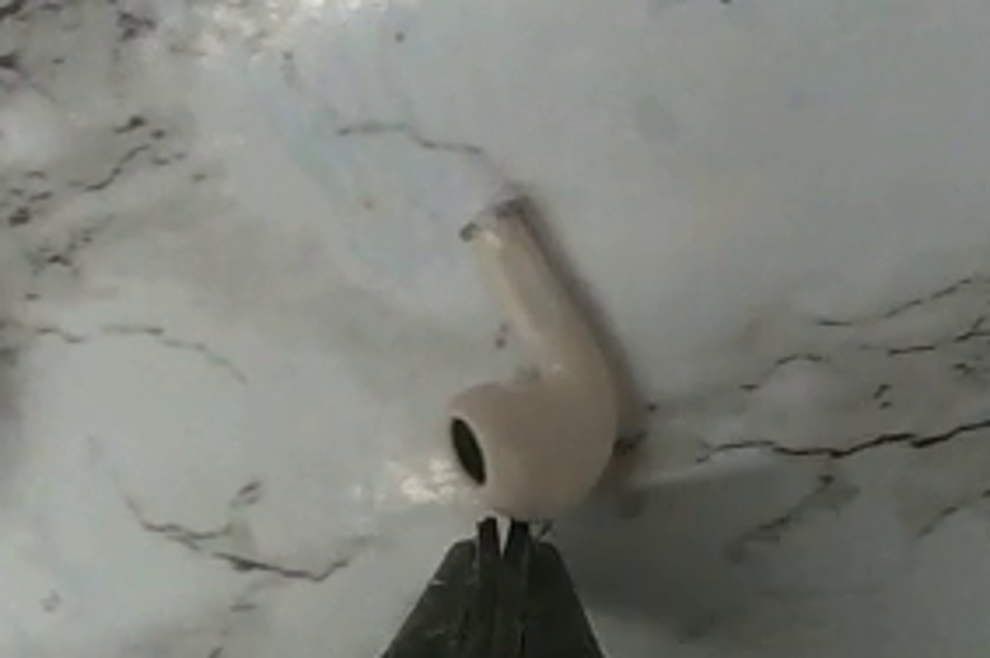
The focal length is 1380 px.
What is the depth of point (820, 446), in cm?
13.7
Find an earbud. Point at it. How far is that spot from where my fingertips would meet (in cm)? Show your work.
Where the fingertips would meet: pixel (509, 581), depth: about 14.9 cm
Earbud: pixel (536, 442), depth: about 13.5 cm
Ahead = object depth - fingertip depth = 13.5 - 14.9 = -1.4 cm
Right of the fingertips: about 0.3 cm
Down from the fingertips: about -1.5 cm
Total distance = sqrt(ahead^2 + right^2 + down^2) = sqrt((-1.4)^2 + 0.3^2 + (-1.5)^2) = 2.1 cm
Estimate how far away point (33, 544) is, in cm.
18.1
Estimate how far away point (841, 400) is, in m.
0.135
